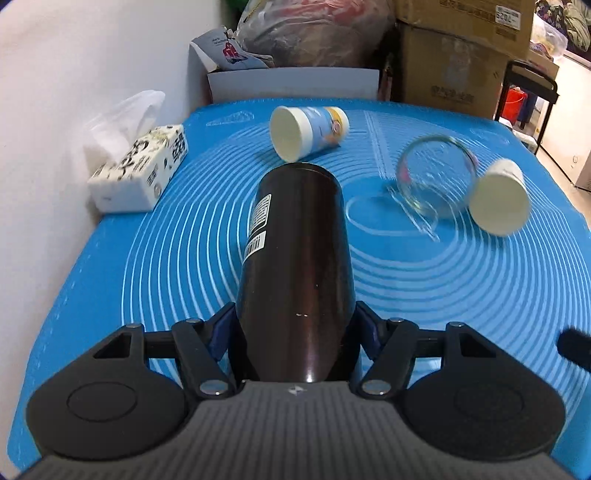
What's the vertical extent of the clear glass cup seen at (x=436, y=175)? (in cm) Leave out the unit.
7.3
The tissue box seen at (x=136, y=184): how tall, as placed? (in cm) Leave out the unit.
5.7
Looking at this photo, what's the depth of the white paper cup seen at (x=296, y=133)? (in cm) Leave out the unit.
29.5
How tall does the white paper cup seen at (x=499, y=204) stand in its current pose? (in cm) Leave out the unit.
6.6
